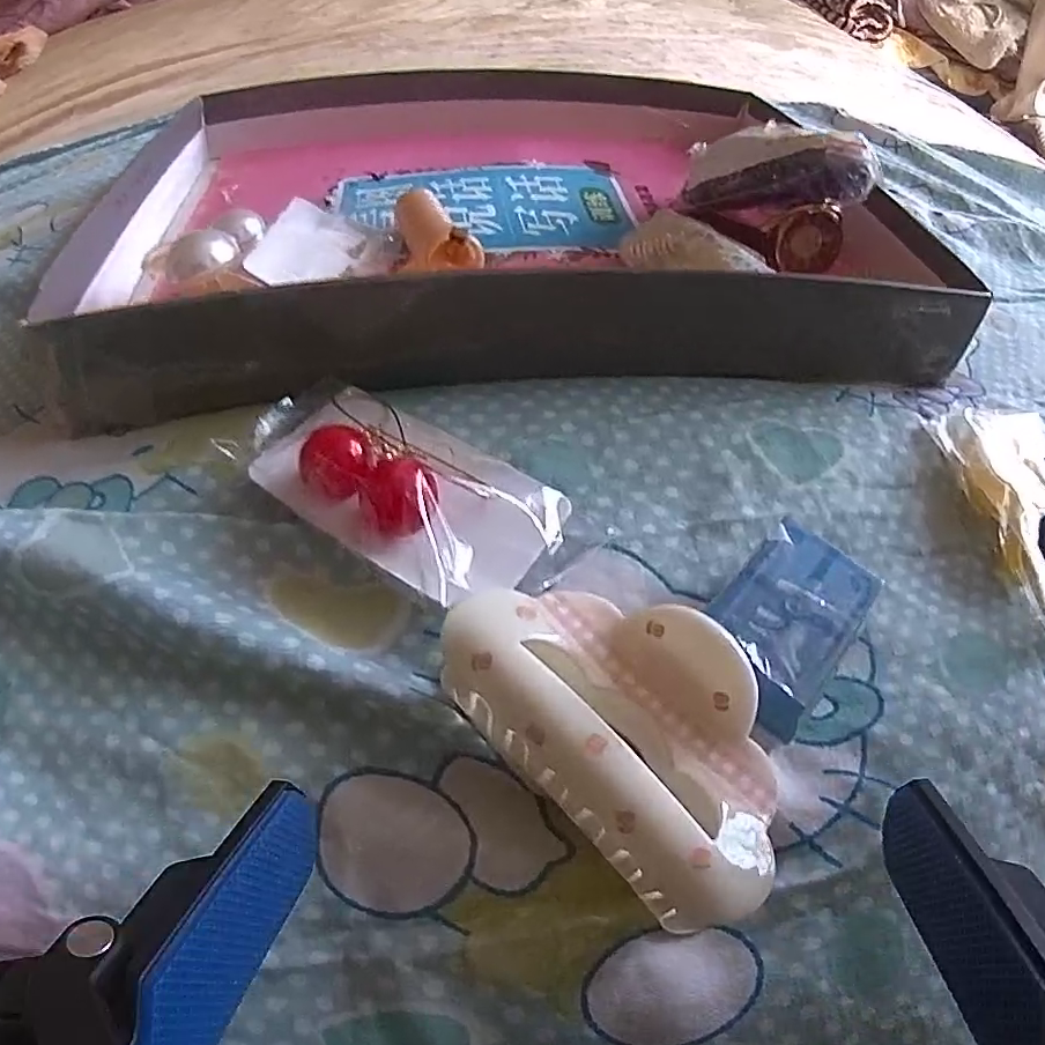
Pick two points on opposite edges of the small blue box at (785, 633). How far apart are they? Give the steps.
True size ≈ 2.8 cm
Endpoints: (722, 590), (835, 668)
Size in the image = √((835 − 722)² + (668 − 590)²) = 137 px
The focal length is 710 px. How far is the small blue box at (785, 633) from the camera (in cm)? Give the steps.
Distance = focal length × true size ÷ size in the image = 710 × 2.8 ÷ 137 = 14.5 cm
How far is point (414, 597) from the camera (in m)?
0.14
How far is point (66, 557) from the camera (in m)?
0.13
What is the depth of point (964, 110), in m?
0.64
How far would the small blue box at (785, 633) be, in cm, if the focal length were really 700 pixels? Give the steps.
Distance = focal length × true size ÷ size in the image = 700 × 2.8 ÷ 137 = 14.3 cm
